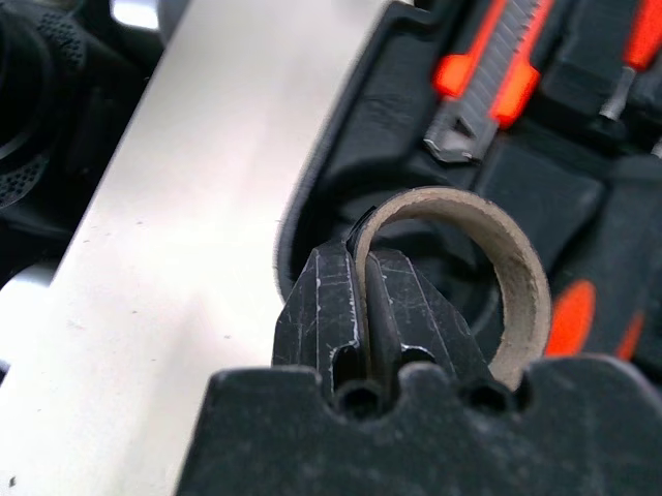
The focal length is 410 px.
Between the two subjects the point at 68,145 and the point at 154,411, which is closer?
the point at 154,411

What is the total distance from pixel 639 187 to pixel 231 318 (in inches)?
5.08

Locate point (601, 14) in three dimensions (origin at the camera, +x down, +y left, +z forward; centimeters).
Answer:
(-7.4, -8.8, 13.0)

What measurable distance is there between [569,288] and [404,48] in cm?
8.6

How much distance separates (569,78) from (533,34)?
0.058 feet

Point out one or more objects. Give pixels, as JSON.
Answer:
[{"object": "brown cardboard ring", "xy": [516, 300]}]

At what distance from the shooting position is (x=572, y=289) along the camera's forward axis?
4.43 inches

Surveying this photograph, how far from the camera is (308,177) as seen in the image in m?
0.111

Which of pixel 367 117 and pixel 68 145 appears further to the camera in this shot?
pixel 68 145

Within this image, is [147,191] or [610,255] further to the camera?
[147,191]

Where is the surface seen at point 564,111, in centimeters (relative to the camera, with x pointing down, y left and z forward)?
(-4.2, -7.4, 12.6)

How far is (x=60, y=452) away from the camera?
0.422 feet

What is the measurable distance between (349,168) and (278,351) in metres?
0.068

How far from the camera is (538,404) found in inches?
1.97

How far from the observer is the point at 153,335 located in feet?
0.443

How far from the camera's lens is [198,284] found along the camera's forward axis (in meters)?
0.138

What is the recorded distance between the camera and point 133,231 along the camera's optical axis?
0.143 m

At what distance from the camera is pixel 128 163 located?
14.9cm
